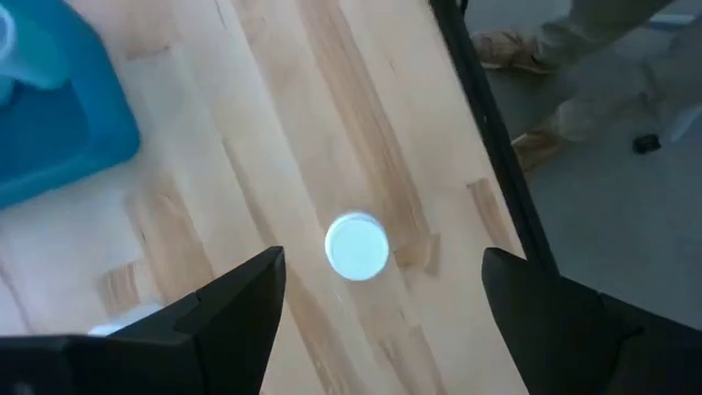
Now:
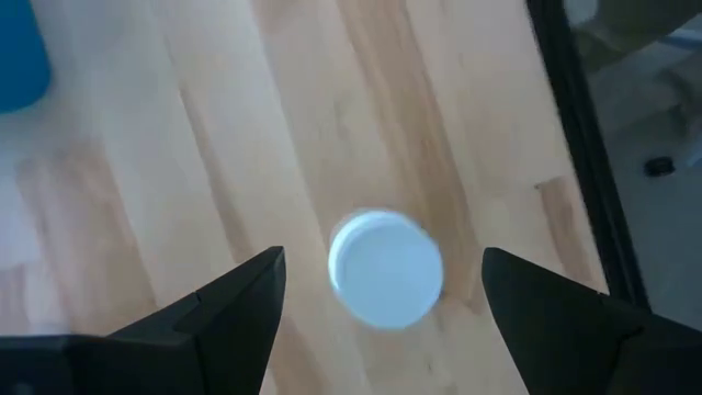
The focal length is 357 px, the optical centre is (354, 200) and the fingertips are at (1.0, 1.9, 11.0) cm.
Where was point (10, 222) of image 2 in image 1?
[122, 235]
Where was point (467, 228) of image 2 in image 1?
[421, 218]
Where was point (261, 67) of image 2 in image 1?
[273, 119]
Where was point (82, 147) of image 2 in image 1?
[162, 183]
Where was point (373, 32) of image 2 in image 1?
[346, 88]
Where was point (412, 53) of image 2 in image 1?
[374, 100]
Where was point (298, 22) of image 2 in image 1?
[296, 86]
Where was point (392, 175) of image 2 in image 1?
[366, 185]
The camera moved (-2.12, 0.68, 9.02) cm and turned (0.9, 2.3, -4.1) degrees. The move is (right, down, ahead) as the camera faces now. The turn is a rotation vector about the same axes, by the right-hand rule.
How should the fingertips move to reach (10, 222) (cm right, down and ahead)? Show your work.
Match in image 1: (122, 235)
Lens distortion: small
With the camera's turn undone = (122, 235) rotated by (-0.9, -2.3, 4.1) degrees = (99, 224)
Parallax in x = 99 - 10 = 89 px
Pixels from centre = 99 - 354 = -255 px
Depth = (focal length · move right - pixels from centre · move ahead) / parallax = (357 · (-2.12) - (-255) · 9.02) / 89 = (-756.84 - (-2300.1)) / 89 = 1543.26 / 89 = 17.3 cm
Right of the camera ≈ -16.9 cm
Down from the camera ≈ 1.0 cm
From the fingertips = (right, down, depth) - fingertips = (-16.9, 1.0, 17.3) - (1.0, 1.9, 11.0) = (-17.9, -0.9, 6.3) cm
Between the fingers? no
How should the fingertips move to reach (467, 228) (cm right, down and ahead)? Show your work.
Match in image 1: (421, 218)
Lens distortion: small
With the camera's turn undone = (421, 218) rotated by (-0.9, -2.3, 4.1) degrees = (405, 228)
Parallax in x = 405 - 467 = -62 px
Pixels from centre = 405 - 354 = 51 px
Depth = (focal length · move right - pixels from centre · move ahead) / parallax = (357 · (-2.12) - 51 · 9.02) / (-62) = (-756.84 - 460.02) / (-62) = -1216.86 / (-62) = 19.6 cm
Right of the camera = (x - centre x) · depth / focal length = (467 - 354) · 19.6 / 357 = 6.2 cm
Down from the camera = (y - centre y) · depth / focal length = (228 - 200) · 19.6 / 357 = 1.5 cm
From the fingertips = (right, down, depth) - fingertips = (6.2, 1.5, 19.6) - (1.0, 1.9, 11.0) = (5.2, -0.4, 8.6) cm
Between the fingers? no
